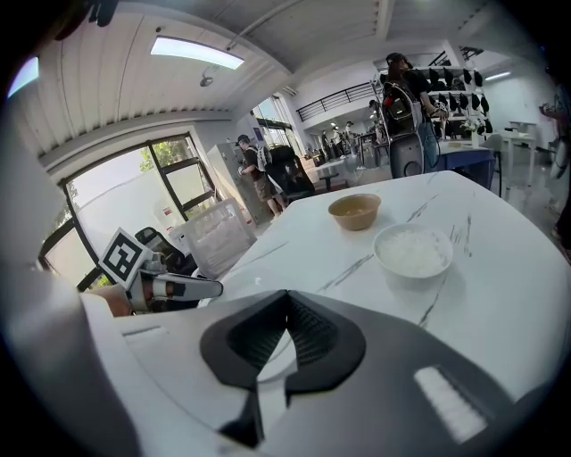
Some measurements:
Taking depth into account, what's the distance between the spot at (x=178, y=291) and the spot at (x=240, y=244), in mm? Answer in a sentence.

The distance is about 764 mm.

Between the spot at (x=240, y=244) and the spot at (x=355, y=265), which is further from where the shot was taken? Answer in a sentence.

The more distant is the spot at (x=240, y=244).

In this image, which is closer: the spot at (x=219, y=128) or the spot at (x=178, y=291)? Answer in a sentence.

The spot at (x=178, y=291) is closer.

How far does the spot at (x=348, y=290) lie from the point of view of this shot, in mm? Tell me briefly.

Around 168 mm.

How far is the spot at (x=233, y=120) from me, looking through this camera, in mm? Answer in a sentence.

That's 2935 mm.

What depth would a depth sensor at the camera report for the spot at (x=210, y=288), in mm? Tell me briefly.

185 mm, roughly.

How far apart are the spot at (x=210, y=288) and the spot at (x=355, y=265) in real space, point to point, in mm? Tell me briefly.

Around 236 mm, point to point.

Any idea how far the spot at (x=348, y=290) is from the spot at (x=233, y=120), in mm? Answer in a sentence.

It comes to 4315 mm.

